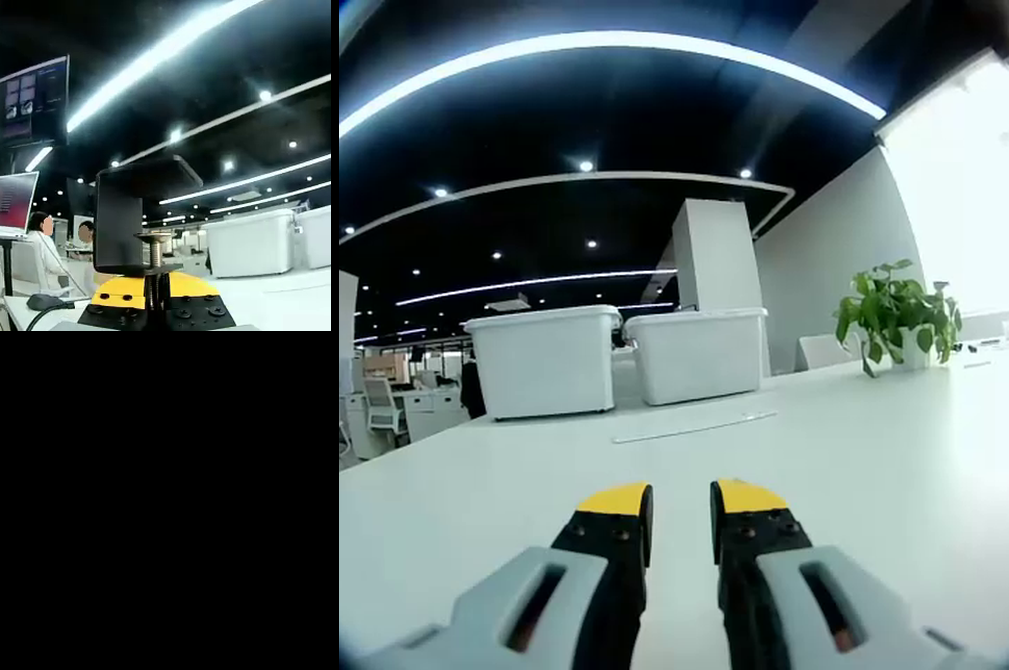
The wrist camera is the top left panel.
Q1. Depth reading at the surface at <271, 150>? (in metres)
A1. Estimated at 4.25 m.

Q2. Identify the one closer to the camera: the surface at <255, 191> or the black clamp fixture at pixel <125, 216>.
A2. The black clamp fixture at pixel <125, 216> is the nearer one.

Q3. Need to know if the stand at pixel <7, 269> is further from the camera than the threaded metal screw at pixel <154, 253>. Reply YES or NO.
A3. YES

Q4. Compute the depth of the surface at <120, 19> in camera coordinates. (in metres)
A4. Looks like 1.96 m.

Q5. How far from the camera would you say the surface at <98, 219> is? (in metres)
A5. That's 0.11 m.

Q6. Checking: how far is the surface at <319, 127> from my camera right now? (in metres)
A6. Its depth is about 3.44 m.

